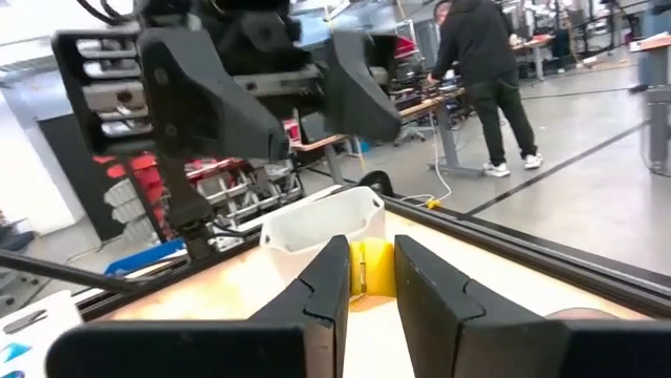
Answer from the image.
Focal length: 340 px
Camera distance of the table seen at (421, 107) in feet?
8.7 ft

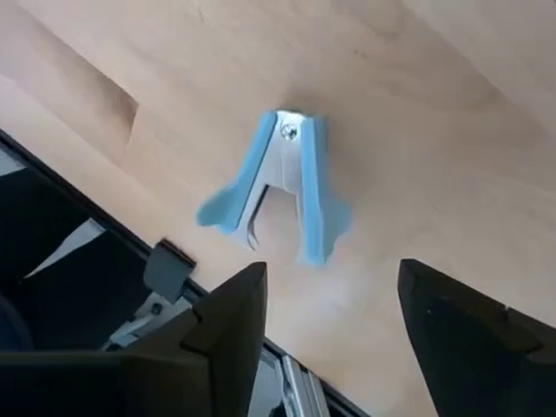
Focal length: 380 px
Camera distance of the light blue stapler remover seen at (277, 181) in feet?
0.4 ft

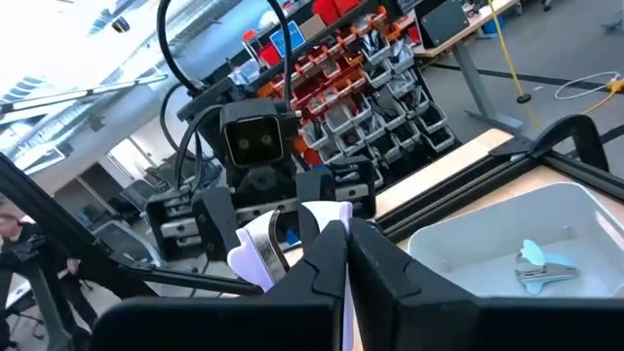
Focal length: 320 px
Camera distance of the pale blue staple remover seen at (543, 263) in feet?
1.1 ft

